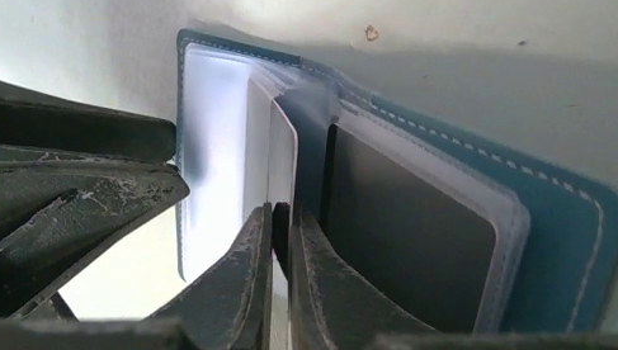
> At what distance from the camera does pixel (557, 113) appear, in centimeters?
11.3 cm.
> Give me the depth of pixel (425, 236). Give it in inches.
Around 5.3 in.
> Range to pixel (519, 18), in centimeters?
It's roughly 11.4 cm from the lens.
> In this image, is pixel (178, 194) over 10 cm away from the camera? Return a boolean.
true
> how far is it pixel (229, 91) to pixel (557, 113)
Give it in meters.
Looks like 0.104 m.
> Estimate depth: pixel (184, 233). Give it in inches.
It's roughly 8.7 in from the lens.
